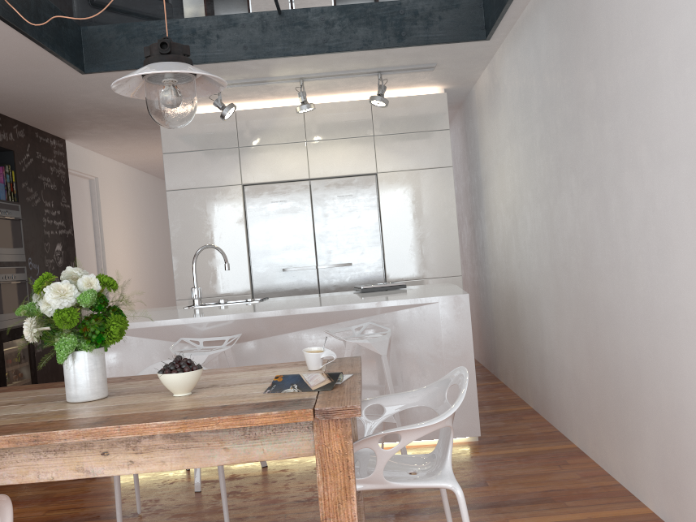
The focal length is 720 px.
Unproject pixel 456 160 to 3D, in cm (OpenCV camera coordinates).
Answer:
(113, -105, 749)

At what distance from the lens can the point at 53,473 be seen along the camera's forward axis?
1982 mm

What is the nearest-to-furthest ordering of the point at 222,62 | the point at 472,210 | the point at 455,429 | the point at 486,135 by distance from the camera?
the point at 455,429 → the point at 222,62 → the point at 486,135 → the point at 472,210

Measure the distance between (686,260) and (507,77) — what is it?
2.72 meters

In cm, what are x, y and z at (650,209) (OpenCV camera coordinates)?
(113, -19, 266)

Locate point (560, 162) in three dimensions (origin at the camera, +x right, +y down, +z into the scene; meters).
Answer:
(1.12, -0.52, 3.76)

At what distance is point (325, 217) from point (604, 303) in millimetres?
3137

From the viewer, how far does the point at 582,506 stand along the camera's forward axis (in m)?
3.01

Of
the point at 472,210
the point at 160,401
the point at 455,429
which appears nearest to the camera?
the point at 160,401

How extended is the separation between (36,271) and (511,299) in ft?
12.9

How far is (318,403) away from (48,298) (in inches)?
37.5

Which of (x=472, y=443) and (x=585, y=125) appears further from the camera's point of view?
(x=472, y=443)

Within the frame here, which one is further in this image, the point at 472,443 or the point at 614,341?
the point at 472,443

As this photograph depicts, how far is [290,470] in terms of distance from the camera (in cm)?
394

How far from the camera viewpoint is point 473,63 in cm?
539

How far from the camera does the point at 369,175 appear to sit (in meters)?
6.02

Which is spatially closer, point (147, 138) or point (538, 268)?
point (538, 268)

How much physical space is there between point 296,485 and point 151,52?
2.27 metres

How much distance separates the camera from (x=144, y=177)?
9.57 m

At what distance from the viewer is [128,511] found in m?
3.49

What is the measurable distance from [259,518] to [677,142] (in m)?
2.31

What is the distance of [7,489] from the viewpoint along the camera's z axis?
4085 mm

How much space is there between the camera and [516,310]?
16.9 ft
